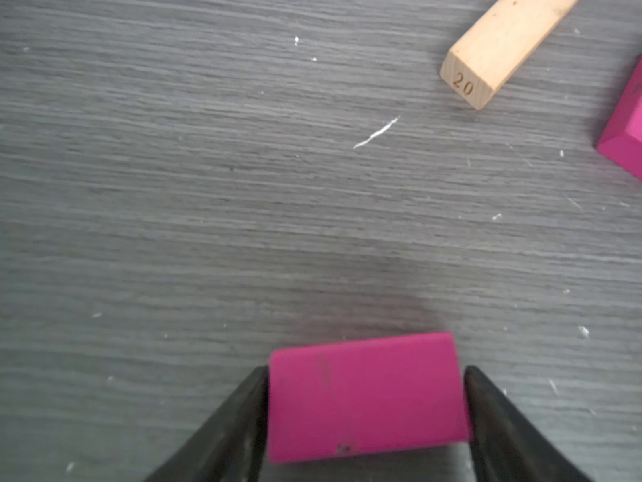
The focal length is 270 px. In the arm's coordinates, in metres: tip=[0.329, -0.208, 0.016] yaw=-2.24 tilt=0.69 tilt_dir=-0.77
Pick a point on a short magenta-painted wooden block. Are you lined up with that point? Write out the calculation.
Short magenta-painted wooden block: pixel (364, 396)
Spot straight below the gripper: (361, 383)
Gap right in the picture ≈ -0.001 m
Gap up in the picture ≈ 0.002 m
Picture right, in the arm's axes = (cos(yaw), sin(yaw)) = (cos(-2.24), sin(-2.24)) = (-0.620, -0.784)
Picture up, in the arm's axes = (-sin(yaw), cos(yaw)) = (0.784, -0.620)
Move = gap right × picture right + gap up × picture up = -0.001 × (-0.620, -0.784) + 0.002 × (0.784, -0.620) = (0.002, 0.000) m
New position = tip + move = (0.329, -0.208) + (0.002, 0.000) = (0.331, -0.208) m
Distance to move = √(0.002² + 0.000²) = 0.002 m
Lined up (within 0.02 m)? 0.002 < 0.02, so yes
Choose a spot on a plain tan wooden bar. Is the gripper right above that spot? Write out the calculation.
Plain tan wooden bar: pixel (498, 45)
Spot straight below the gripper: (361, 383)
Gap right in the picture ≈ 0.053 m
Gap up in the picture ≈ 0.118 m
Picture right, in the arm's axes = (cos(yaw), sin(yaw)) = (cos(-2.24), sin(-2.24)) = (-0.620, -0.784)
Picture up, in the arm's axes = (-sin(yaw), cos(yaw)) = (0.784, -0.620)
Move = gap right × picture right + gap up × picture up = 0.053 × (-0.620, -0.784) + 0.118 × (0.784, -0.620) = (0.060, -0.115) m
New position = tip + move = (0.329, -0.208) + (0.060, -0.115) = (0.389, -0.323) m
Distance to move = √(0.060² + (-0.115)²) = 0.130 m
Lined up (within 0.02 m)? 0.130 ≥ 0.02, so no
